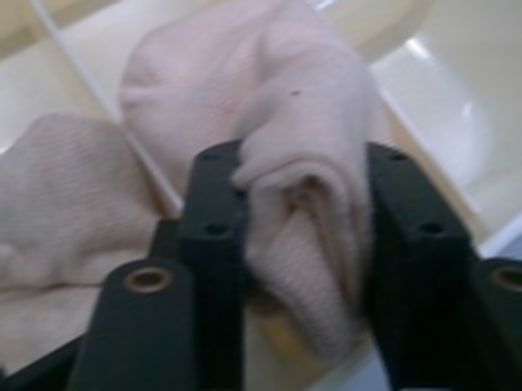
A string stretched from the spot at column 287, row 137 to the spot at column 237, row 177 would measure 0.4 inches.
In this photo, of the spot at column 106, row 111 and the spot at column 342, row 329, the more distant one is the spot at column 106, row 111.
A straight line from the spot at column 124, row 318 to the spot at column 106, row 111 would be 2.4 inches long.
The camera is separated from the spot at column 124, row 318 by 2.5 inches.
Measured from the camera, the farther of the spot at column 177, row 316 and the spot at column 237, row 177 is the spot at column 237, row 177.
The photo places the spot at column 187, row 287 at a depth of 2.7 inches.
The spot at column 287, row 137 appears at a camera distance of 3.3 inches.
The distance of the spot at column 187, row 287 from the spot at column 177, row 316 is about 0.2 inches.
